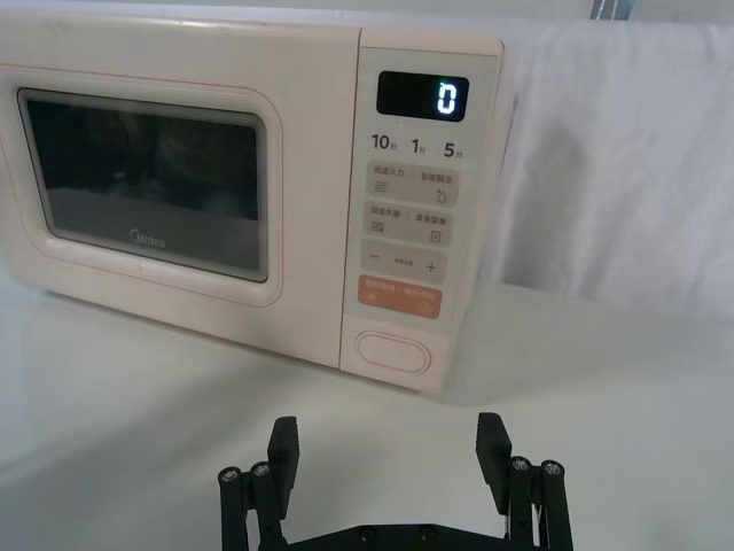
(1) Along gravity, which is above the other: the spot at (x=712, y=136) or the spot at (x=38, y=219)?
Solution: The spot at (x=712, y=136).
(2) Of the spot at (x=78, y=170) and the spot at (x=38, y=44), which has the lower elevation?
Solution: The spot at (x=78, y=170).
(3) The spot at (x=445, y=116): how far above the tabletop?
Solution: 209 mm.
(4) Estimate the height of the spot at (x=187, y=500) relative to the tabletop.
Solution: 0 mm.
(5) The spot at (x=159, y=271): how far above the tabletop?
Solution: 62 mm.
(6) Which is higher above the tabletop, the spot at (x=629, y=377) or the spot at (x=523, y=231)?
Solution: The spot at (x=523, y=231).
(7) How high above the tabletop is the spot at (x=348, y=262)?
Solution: 106 mm.
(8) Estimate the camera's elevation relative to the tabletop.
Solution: 237 mm.
